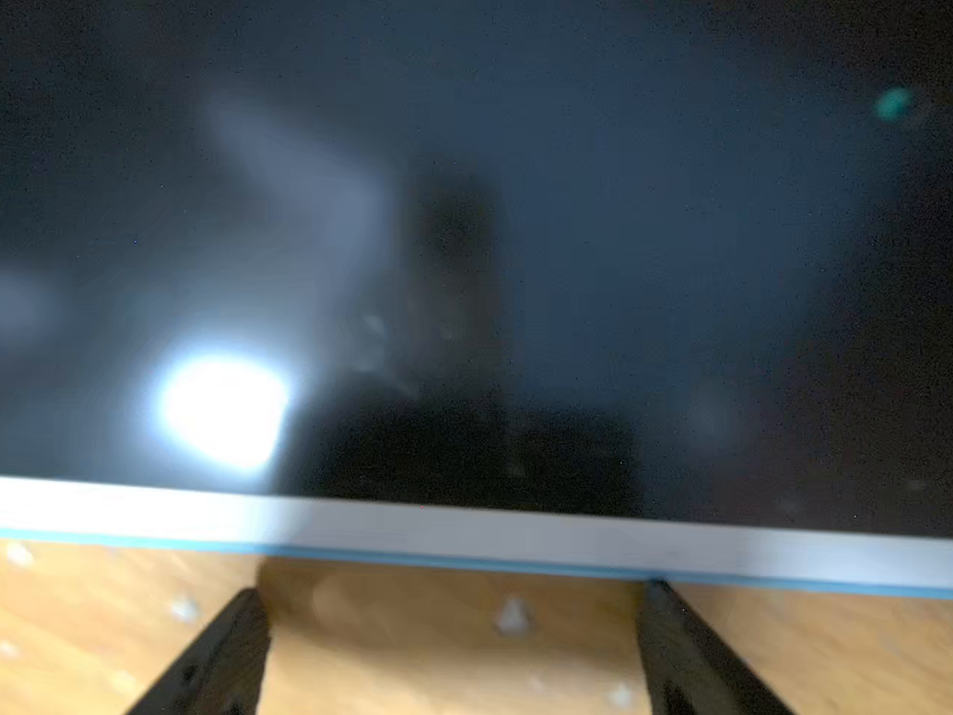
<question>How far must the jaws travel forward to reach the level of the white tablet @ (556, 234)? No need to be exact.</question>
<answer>That'd be 2cm.</answer>
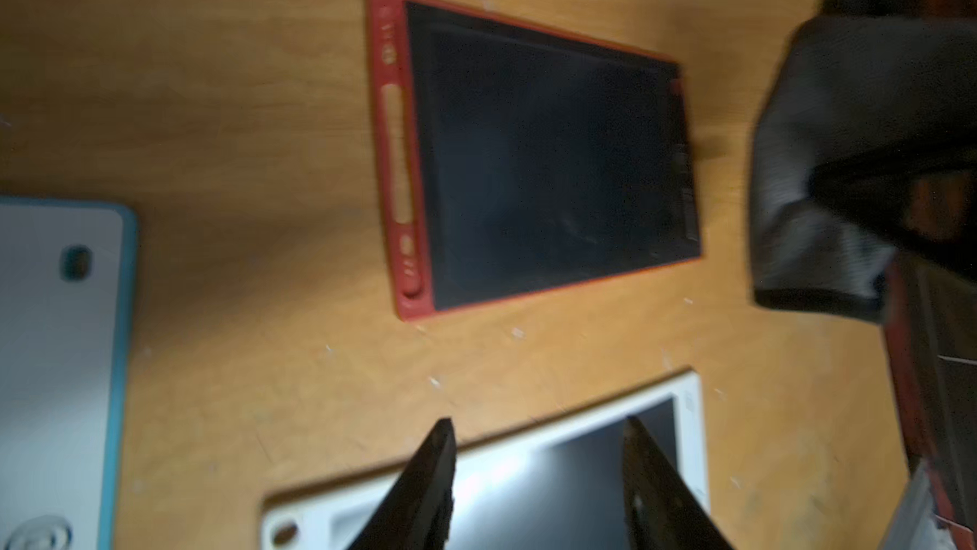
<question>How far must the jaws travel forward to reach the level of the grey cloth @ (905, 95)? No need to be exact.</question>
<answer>That'd be 11cm.</answer>
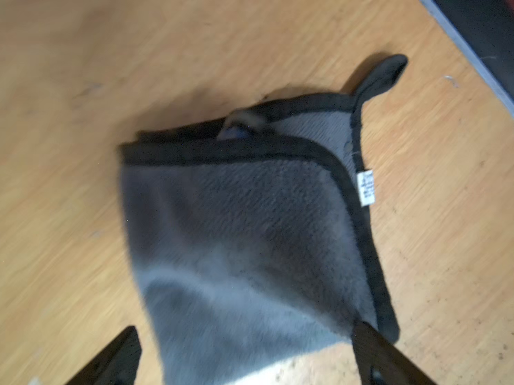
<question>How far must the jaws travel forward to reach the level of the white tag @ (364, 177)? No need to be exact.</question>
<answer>That'd be 8cm.</answer>
